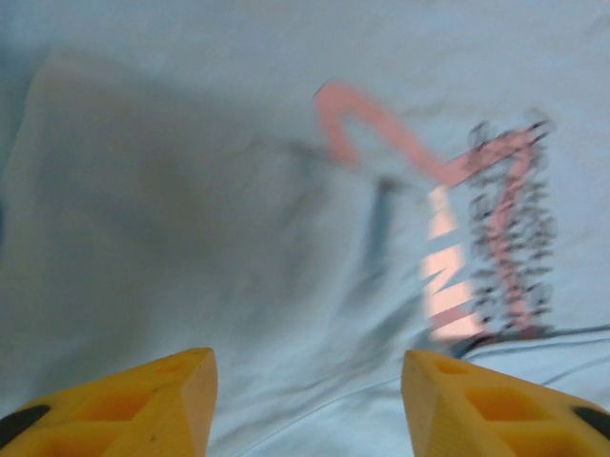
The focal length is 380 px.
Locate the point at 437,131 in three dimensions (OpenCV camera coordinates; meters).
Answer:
(0.071, -0.052, 0.197)

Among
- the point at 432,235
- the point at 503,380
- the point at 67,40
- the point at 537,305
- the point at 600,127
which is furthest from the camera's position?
the point at 600,127

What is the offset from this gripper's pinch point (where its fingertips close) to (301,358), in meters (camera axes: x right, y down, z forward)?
(-0.002, 0.019, 0.062)

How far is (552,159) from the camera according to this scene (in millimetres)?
228

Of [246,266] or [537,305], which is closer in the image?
[246,266]

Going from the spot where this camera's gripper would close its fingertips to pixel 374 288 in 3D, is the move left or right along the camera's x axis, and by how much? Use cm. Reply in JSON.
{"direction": "right", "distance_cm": 3.1}

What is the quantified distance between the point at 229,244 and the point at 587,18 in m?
0.293

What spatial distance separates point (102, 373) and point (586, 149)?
29.6 centimetres

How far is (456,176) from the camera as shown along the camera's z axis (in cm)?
19.8

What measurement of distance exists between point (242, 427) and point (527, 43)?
0.268m

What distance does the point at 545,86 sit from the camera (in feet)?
0.768

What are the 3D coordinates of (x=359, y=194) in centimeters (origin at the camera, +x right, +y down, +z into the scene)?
(2.6, -1.7, 17.6)

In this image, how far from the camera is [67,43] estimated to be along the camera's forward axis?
0.138 meters

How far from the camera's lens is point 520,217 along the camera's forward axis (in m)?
0.213

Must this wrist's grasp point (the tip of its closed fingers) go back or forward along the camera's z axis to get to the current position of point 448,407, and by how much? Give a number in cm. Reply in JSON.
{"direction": "back", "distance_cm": 2.8}

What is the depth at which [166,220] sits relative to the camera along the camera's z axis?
14.3 cm

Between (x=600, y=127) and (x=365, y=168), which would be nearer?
(x=365, y=168)

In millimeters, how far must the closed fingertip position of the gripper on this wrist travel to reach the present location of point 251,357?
61

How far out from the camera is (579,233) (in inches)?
9.04

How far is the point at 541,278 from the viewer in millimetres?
213

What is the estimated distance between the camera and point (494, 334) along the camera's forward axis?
195mm

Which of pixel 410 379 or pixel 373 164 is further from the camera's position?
pixel 373 164

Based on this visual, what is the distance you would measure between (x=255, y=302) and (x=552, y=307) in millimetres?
173

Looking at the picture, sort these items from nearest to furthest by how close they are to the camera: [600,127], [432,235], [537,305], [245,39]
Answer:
[245,39], [432,235], [537,305], [600,127]

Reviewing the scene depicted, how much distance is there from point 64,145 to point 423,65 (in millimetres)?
173

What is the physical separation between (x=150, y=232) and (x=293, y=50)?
0.103 metres

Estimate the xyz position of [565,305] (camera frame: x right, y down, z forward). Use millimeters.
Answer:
(153, 43, 217)
